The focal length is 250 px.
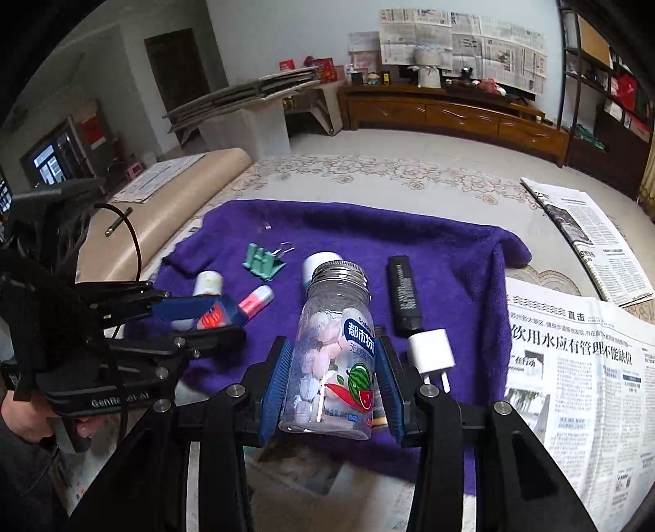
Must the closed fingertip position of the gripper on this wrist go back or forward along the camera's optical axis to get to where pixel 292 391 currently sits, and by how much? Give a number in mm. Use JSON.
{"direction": "back", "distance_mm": 41}

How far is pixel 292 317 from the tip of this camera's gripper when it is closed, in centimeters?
9.5

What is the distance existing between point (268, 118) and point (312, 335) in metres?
1.561

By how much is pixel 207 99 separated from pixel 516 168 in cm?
189.5

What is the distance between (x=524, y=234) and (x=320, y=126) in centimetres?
216.1

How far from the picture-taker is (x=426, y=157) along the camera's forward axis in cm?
131.9

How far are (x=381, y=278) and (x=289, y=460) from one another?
0.172 meters

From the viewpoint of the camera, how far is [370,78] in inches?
58.32

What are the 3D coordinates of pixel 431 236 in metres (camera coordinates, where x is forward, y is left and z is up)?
(0.233, -0.098, 0.042)

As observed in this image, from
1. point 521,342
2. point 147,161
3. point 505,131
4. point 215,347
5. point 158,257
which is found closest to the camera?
point 215,347

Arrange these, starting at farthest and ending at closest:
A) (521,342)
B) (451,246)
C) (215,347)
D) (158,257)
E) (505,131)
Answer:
(505,131), (158,257), (451,246), (521,342), (215,347)

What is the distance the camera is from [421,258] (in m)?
0.236

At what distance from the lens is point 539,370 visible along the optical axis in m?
0.147

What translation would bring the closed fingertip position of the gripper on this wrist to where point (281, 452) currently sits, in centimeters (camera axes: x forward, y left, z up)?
(1.7, 3.7, -8.6)

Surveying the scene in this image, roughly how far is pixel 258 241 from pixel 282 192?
0.132 meters

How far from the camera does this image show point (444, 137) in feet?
4.977

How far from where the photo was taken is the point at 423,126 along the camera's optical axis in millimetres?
1557

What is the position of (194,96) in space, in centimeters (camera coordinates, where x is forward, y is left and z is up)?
(262.9, 208.4, 277.0)

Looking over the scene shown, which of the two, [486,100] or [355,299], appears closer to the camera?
[355,299]

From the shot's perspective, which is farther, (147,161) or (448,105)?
(147,161)

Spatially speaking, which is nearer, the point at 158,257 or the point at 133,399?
the point at 133,399

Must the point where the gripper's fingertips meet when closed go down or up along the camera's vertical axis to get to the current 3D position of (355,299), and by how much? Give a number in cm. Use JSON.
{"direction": "up", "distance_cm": 2.8}

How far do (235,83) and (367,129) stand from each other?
1.723m

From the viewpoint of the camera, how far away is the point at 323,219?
27.4cm

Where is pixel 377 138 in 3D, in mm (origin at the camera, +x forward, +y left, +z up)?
(1598, -327, 1015)

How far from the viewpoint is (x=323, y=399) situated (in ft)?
0.261

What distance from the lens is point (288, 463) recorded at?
14.1cm
